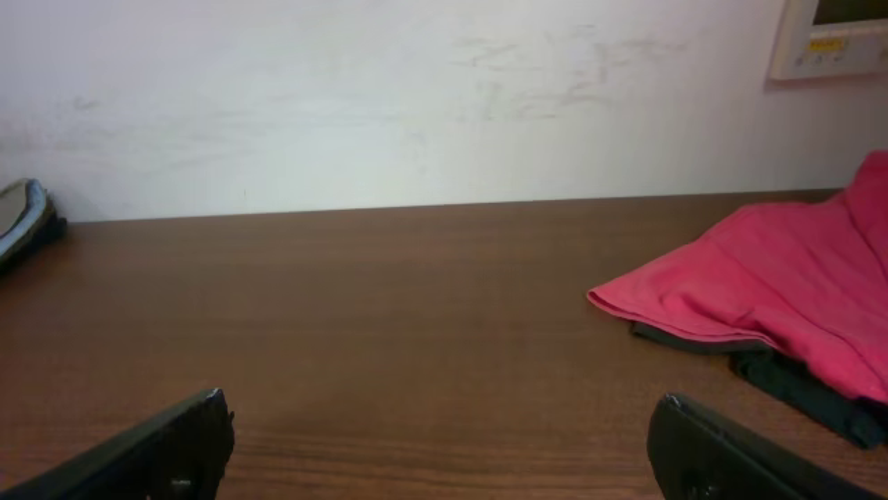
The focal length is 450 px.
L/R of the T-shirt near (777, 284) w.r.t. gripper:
Right.
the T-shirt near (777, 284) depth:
37.1 centimeters.
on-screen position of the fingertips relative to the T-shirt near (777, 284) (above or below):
Below.
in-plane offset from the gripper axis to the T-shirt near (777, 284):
Right by 27.9 centimeters, then down by 11.0 centimeters.
